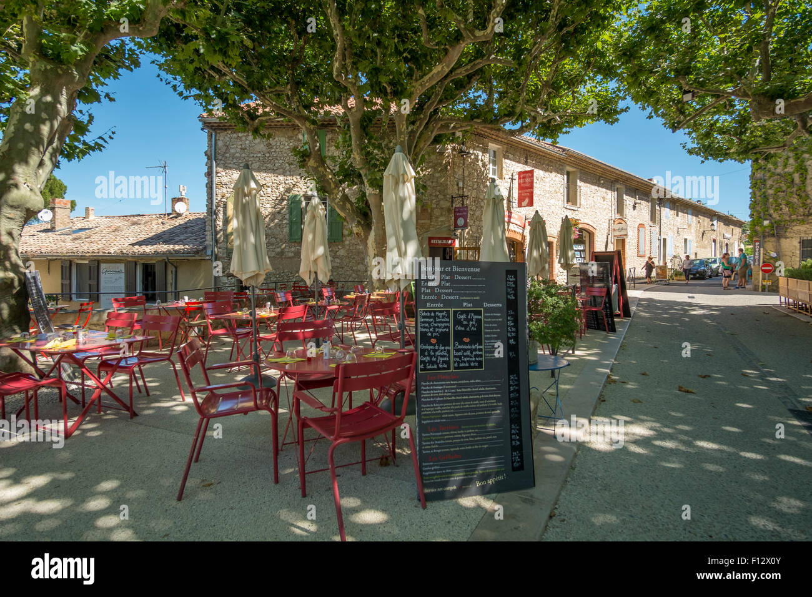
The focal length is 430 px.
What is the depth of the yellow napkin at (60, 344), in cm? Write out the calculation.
Edges: (45, 344), (76, 343)
Physical span ≈ 28.9 cm
Span in pixels = √((76 - 45)² + (344 - 343)²) = 31 px
Depth = focal length × physical span / span in pixels = 430 × 28.9 / 31 = 400.9 cm
